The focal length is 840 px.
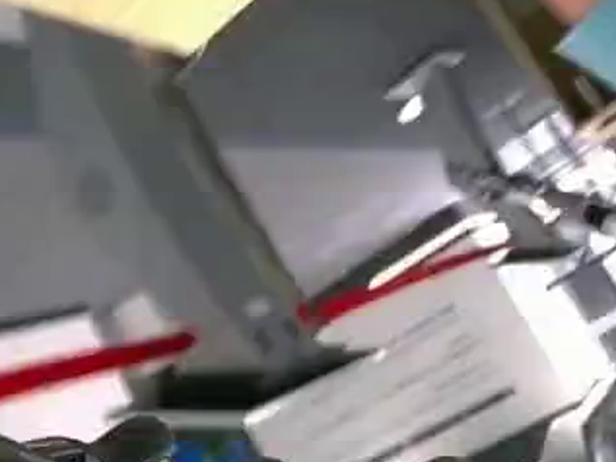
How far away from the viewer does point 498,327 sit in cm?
806.2

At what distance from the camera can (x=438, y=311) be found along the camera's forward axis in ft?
26.861

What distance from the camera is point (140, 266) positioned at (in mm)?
1558

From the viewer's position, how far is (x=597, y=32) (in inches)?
35.78

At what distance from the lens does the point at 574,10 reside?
90.9 centimetres

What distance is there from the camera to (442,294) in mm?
8177
